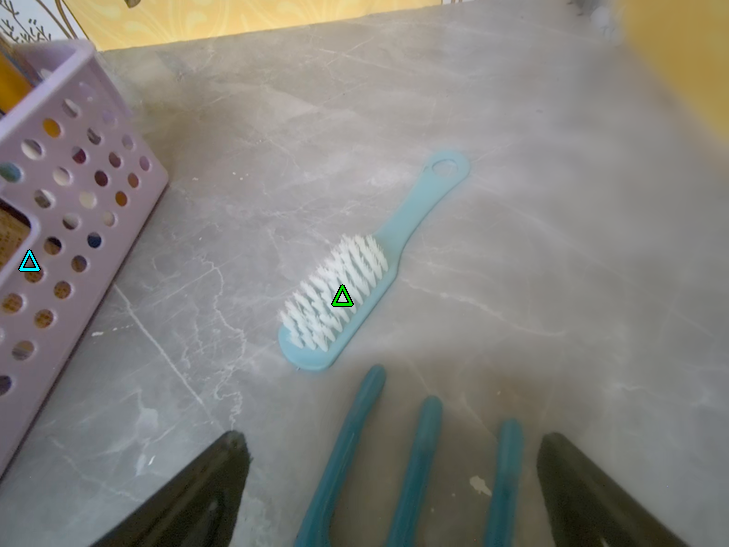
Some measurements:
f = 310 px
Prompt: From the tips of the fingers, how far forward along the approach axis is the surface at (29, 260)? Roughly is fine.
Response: 6 centimeters

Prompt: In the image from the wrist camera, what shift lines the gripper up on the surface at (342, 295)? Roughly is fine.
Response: 2 centimeters to the left, 1 centimeter up

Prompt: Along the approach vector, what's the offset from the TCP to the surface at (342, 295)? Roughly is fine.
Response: 7 centimeters

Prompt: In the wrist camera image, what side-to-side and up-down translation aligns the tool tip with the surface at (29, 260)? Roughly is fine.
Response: 16 centimeters to the left, 3 centimeters up

